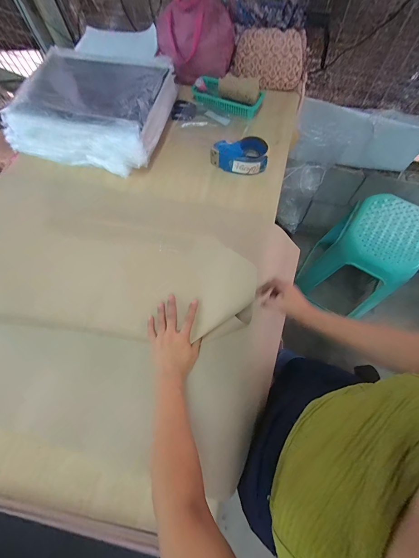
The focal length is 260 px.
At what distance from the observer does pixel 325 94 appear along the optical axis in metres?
1.152

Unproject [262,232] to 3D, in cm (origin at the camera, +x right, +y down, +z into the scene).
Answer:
(14.1, -12.3, 67.8)

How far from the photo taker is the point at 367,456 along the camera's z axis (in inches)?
8.31

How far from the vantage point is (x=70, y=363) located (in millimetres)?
667

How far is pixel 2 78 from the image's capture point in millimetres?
1581

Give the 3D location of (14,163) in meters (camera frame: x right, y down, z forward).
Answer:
(-0.599, -0.354, 0.787)

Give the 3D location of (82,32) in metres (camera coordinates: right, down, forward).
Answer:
(-0.491, -0.953, 0.990)

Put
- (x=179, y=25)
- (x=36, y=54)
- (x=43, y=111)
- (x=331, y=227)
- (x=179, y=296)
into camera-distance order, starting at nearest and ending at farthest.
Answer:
(x=179, y=296) → (x=43, y=111) → (x=179, y=25) → (x=36, y=54) → (x=331, y=227)

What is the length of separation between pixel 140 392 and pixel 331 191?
137.9cm

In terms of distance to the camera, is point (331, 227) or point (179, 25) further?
point (331, 227)

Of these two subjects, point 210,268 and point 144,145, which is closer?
point 210,268

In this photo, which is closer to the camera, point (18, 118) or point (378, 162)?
point (18, 118)

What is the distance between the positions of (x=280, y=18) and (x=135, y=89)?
48.2cm

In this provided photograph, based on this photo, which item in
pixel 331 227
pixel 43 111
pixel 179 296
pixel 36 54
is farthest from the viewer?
pixel 331 227

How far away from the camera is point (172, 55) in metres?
0.865

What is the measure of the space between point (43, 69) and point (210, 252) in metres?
0.767

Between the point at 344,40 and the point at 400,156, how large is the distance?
1.687 feet

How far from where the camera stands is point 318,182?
1145 mm

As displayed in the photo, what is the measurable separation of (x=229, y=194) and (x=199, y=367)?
1.579 feet

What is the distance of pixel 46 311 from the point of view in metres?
0.545

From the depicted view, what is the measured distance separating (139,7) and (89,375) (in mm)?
1205

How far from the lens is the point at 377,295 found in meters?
1.057

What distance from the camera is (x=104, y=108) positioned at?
697 mm
